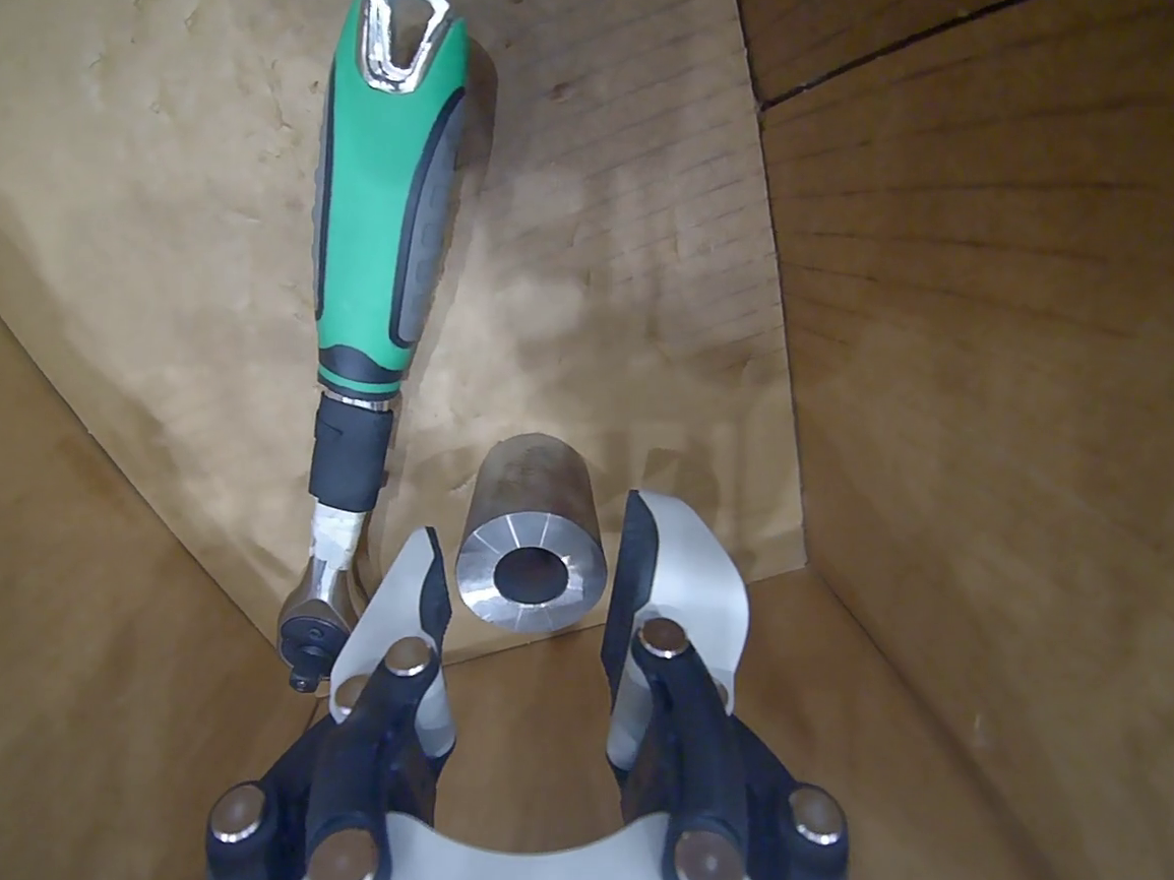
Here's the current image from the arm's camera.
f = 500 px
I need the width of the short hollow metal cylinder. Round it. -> Close to 3 centimeters.
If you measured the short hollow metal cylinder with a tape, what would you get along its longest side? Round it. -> I make the short hollow metal cylinder about 6 centimeters.
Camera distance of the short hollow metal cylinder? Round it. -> It's about 13 centimeters away.
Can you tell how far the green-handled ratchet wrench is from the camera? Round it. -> Close to 11 centimeters.
